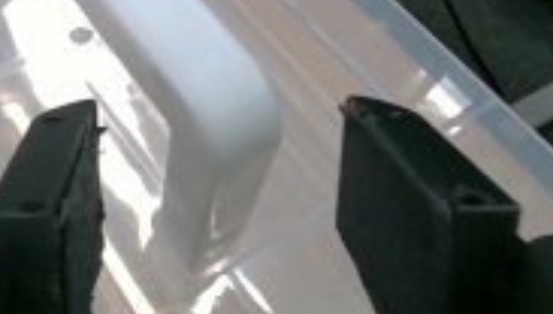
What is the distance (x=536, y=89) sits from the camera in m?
1.54

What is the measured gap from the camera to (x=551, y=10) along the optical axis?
1.74 m

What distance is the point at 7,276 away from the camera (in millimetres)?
71

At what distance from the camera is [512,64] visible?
1.57 meters
